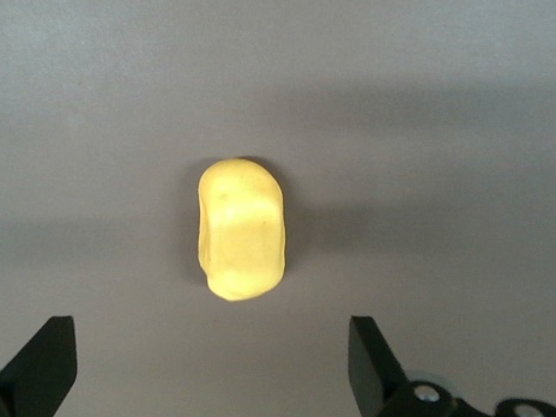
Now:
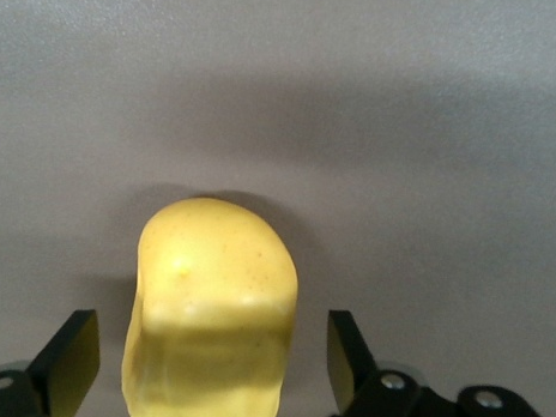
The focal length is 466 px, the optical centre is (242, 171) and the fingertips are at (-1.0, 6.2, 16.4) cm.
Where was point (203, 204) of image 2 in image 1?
[233, 161]
